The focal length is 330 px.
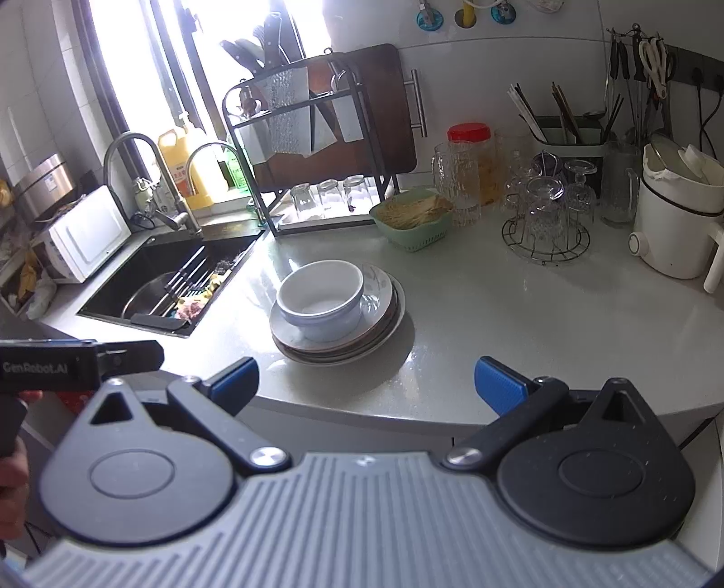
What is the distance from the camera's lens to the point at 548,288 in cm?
44.7

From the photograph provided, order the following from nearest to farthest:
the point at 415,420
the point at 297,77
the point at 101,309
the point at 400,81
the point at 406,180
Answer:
the point at 415,420 → the point at 297,77 → the point at 400,81 → the point at 406,180 → the point at 101,309

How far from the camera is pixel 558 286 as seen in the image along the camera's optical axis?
0.44 meters

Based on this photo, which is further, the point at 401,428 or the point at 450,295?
the point at 450,295

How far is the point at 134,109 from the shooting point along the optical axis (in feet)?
3.19

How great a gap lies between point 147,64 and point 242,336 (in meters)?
1.14

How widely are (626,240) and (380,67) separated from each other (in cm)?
60.3

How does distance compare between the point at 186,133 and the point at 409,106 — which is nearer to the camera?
the point at 409,106

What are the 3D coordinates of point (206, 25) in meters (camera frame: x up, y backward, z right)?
(0.778, -0.702, -0.489)

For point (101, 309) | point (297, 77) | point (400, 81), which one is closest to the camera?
point (297, 77)

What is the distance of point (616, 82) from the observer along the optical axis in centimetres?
44.3

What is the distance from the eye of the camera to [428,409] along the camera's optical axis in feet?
1.16

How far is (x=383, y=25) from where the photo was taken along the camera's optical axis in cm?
56.1

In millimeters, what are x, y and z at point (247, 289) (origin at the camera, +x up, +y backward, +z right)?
(-19, -634, -237)

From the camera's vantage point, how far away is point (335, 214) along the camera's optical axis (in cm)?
76.3

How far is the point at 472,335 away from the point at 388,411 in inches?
6.01

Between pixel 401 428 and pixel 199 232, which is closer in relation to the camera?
pixel 401 428

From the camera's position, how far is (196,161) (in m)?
0.91

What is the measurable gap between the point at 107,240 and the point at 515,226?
1398 millimetres

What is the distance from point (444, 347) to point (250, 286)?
0.41 metres

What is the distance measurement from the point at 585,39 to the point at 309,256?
77.6 cm

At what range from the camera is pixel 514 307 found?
43.9cm

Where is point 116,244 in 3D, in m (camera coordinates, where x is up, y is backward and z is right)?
(0.141, -1.072, -1.020)
